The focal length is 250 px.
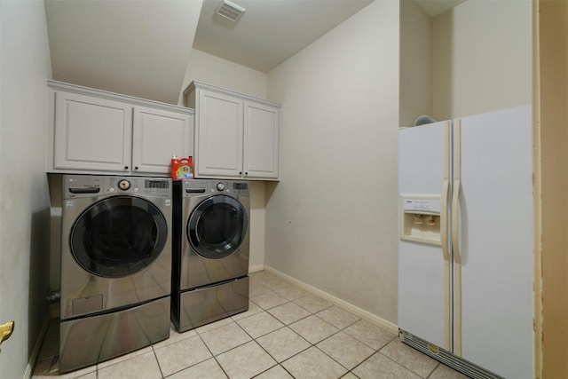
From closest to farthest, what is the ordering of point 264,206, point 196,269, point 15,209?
point 15,209 → point 196,269 → point 264,206

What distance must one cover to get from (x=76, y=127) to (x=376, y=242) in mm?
2610

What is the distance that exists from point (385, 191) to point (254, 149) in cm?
155

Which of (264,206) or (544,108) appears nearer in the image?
(544,108)

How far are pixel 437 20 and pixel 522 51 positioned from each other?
0.80 m

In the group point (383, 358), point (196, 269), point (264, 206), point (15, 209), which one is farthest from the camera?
point (264, 206)

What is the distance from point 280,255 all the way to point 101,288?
1.93 m

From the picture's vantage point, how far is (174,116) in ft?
7.86

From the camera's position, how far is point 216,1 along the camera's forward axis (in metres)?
2.11

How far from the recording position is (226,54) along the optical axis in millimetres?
2967

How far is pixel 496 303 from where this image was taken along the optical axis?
137 cm

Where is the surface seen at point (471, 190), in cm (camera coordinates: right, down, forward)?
(112, 1, 146)

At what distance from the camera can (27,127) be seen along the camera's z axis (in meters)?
1.32

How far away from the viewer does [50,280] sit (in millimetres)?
2148

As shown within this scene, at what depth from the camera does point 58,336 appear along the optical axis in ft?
6.18

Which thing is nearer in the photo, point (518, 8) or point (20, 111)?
point (20, 111)

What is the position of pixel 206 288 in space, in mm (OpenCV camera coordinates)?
(-656, 840, 2076)

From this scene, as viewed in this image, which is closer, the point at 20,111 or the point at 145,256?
the point at 20,111

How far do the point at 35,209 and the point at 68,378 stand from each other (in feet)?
3.48

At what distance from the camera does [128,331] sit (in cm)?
172

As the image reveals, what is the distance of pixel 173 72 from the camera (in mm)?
2367

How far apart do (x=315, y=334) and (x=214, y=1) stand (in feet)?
9.49

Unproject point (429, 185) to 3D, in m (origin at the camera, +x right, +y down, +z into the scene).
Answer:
(0.98, -0.03, 1.64)
